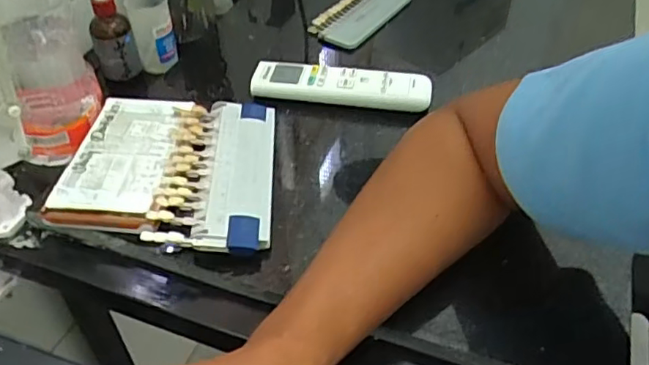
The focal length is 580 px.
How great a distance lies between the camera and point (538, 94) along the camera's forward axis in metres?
0.369

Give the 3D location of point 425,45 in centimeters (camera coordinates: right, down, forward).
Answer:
(24.4, -33.1, 140.4)

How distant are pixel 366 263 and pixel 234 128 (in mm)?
214

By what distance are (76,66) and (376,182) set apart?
0.311 meters

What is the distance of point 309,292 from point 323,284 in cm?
1.0

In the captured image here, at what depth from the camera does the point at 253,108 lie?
0.548m

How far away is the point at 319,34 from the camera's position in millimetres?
678

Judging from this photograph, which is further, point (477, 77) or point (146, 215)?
point (477, 77)

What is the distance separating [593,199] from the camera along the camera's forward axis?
323 millimetres

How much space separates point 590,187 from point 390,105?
279mm

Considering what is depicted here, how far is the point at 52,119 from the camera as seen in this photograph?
20.40 inches

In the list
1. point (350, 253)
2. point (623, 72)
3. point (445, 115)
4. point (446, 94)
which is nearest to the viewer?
point (623, 72)

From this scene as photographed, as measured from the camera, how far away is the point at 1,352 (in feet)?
1.519

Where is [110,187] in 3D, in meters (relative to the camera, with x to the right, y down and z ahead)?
(-0.175, 0.004, 0.476)

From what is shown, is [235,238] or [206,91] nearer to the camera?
[235,238]

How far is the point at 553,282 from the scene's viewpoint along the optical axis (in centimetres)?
43.4

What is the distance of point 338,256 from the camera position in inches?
15.08

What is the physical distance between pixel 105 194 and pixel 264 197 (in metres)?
0.127

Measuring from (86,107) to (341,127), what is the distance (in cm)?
23.9

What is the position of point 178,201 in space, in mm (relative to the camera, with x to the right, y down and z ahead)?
(-115, 15, 459)

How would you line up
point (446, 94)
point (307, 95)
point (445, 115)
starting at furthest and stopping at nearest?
point (446, 94) → point (307, 95) → point (445, 115)

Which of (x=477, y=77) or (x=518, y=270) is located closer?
(x=518, y=270)

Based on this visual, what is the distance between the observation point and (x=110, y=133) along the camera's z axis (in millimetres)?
522
